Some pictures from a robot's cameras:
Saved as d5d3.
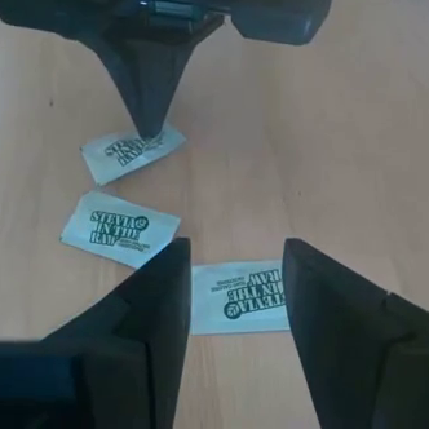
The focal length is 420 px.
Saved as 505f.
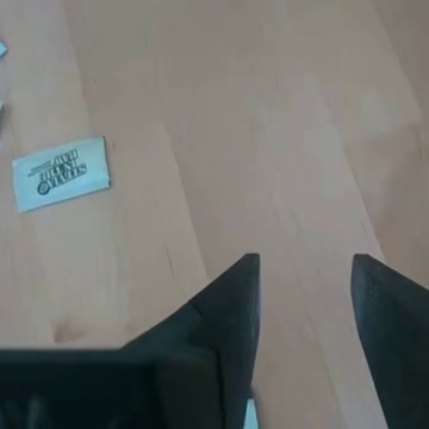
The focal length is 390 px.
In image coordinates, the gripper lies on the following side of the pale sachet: right.
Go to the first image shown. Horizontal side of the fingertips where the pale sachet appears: left
